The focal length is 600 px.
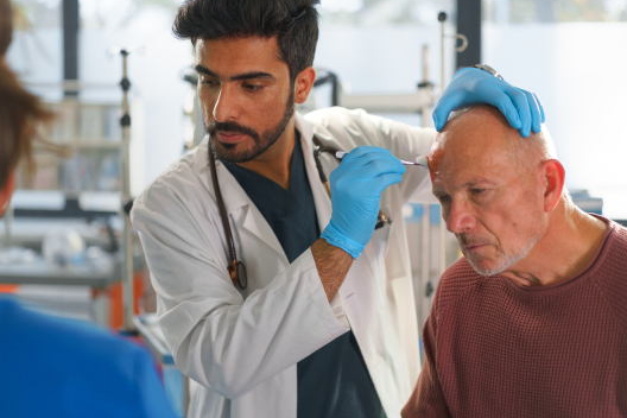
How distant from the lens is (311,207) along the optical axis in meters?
1.46

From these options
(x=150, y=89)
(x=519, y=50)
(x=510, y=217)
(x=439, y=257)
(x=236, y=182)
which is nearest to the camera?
(x=510, y=217)

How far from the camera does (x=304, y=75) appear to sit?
4.72 feet

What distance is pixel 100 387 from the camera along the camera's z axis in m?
0.52

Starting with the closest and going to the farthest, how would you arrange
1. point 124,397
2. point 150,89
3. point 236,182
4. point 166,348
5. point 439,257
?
point 124,397
point 236,182
point 166,348
point 439,257
point 150,89

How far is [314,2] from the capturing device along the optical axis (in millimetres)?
1443

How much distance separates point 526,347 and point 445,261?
1.32 metres

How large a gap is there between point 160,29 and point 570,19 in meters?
2.61

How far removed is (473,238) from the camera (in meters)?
1.16

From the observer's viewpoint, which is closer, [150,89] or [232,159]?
[232,159]

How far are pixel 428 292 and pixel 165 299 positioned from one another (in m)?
1.26

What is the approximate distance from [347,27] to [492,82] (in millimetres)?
2765

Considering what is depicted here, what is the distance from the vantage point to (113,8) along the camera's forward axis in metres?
4.20

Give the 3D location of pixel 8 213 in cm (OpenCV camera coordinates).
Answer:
(-188, 3, 369)

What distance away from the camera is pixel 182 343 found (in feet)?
3.82

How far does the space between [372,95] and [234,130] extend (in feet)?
4.09

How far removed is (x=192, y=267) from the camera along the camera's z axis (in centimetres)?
120

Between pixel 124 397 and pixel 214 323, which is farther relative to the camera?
pixel 214 323

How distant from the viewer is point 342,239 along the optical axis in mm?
1159

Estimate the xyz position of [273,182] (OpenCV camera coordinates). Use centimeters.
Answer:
(-10, -6, 144)

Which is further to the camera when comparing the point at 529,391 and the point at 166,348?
the point at 166,348

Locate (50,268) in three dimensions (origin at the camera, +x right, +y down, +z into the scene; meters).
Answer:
(-1.46, 0.33, 3.34)

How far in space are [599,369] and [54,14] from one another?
427cm
